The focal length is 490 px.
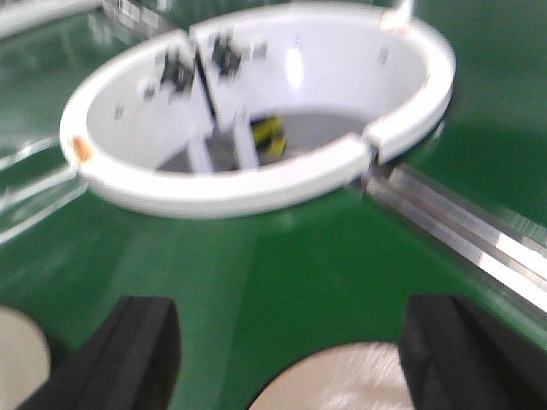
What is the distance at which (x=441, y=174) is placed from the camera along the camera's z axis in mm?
618

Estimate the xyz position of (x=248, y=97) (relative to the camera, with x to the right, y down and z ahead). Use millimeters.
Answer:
(-54, -235, 1069)

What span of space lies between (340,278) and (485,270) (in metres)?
0.146

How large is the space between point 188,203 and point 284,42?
1.779ft

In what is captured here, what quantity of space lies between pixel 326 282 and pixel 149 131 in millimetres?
563

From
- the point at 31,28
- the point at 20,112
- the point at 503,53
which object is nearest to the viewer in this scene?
the point at 503,53

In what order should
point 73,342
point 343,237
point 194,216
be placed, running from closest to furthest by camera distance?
point 73,342
point 343,237
point 194,216

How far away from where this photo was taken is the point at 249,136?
1090 millimetres

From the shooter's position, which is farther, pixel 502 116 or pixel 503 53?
pixel 503 53

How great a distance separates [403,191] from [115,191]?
1.175 feet

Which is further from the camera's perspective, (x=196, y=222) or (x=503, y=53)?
(x=503, y=53)

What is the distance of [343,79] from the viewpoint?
3.289 feet

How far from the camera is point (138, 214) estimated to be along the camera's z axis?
0.639 m

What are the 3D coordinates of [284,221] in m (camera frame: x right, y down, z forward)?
(0.013, 0.020, 0.594)

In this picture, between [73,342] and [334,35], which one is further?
[334,35]

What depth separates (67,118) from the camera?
0.767 meters

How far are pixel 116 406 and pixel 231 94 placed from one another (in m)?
1.011

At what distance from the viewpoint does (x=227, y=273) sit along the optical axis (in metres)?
0.545

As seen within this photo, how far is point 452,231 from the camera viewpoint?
54.5 centimetres

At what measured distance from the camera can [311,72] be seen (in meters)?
1.028

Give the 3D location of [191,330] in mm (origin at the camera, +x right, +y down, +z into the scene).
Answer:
(-81, 125, 498)

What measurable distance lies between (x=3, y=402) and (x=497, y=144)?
0.622 metres

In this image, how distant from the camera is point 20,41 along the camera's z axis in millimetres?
1196
